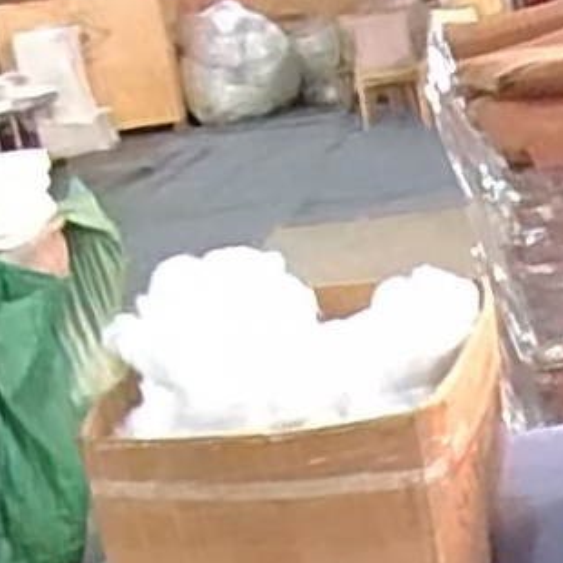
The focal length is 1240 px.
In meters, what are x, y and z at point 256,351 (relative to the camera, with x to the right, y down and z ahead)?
(-0.018, 0.053, 0.944)

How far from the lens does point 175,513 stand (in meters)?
0.818

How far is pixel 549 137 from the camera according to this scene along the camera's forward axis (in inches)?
73.79

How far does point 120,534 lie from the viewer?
84.4 cm

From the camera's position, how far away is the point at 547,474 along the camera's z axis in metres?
1.070

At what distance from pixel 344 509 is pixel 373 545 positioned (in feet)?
0.103

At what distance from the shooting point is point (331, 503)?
0.775 meters

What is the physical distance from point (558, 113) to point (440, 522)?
1.252 meters

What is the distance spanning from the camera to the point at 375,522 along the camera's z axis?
77.5cm

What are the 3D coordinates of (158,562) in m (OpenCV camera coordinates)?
(-0.082, 0.189, 0.836)

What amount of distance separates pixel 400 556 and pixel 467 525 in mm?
60

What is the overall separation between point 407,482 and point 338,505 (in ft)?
0.161

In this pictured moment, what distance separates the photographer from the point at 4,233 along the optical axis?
9.550 ft

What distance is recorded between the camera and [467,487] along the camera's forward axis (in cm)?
81.1

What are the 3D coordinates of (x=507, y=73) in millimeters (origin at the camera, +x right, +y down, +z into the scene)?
(378, -348, 2049)

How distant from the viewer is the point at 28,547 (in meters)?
2.352

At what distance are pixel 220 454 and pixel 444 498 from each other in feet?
0.474
